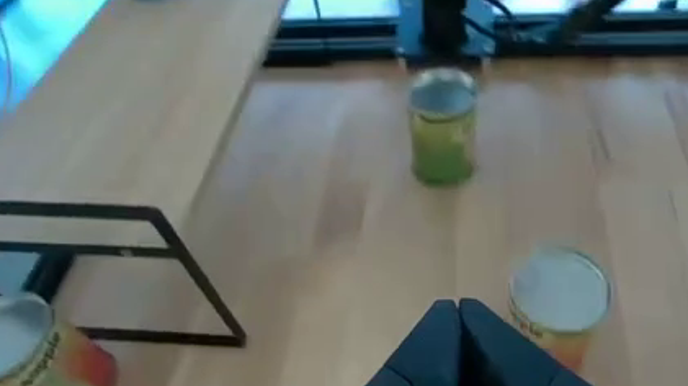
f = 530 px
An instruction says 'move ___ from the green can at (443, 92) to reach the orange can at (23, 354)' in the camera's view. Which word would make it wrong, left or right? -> right
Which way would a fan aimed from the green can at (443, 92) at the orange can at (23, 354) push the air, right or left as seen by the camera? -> left
